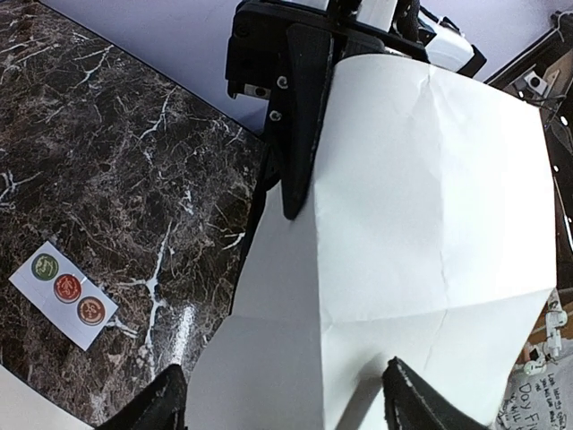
How far is point <514, 243> away from the letter at <430, 197>?
=> 4.7 centimetres
Are the camera and the letter at <430, 197> separated by more than 4 centimetres? (Y/N)
=> Y
Of point <521, 76> and point <514, 243>, which sits deeper in the scene?
=> Point <521, 76>
